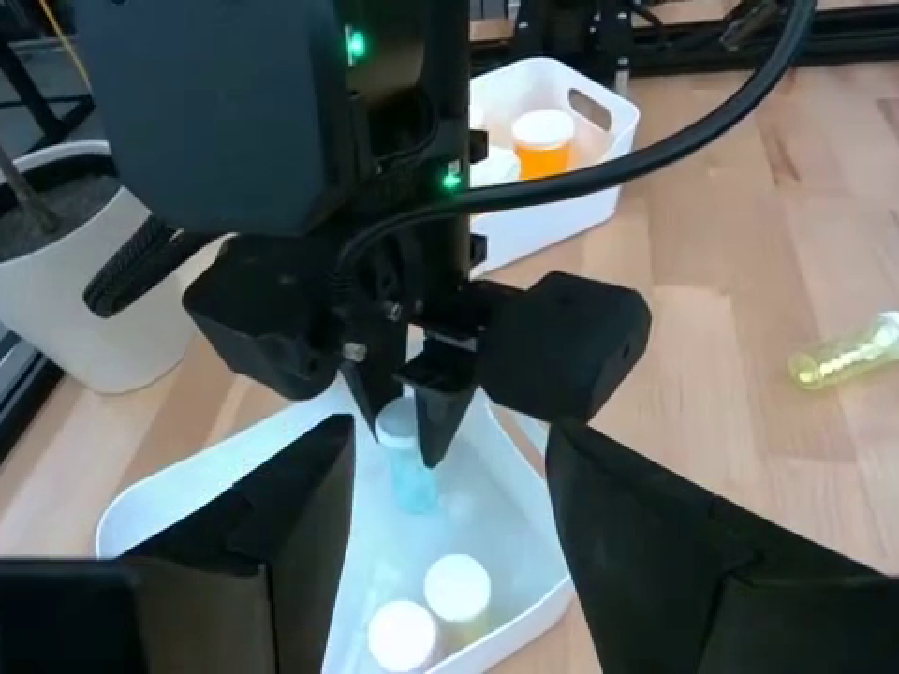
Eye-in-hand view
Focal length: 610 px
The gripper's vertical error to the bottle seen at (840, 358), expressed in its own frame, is 2.8 inches down.
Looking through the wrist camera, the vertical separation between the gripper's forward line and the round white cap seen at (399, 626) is 5.2 inches down.
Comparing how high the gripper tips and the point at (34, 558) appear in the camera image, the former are higher.
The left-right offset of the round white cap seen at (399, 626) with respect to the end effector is 0.4 inches to the left.
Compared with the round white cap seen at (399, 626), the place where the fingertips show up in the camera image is higher.
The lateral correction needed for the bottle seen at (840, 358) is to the right.
